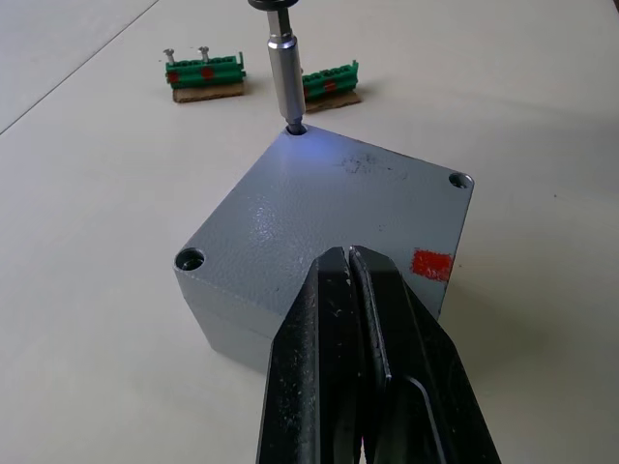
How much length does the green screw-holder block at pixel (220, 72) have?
0.046 m

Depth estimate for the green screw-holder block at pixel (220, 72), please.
0.235 m

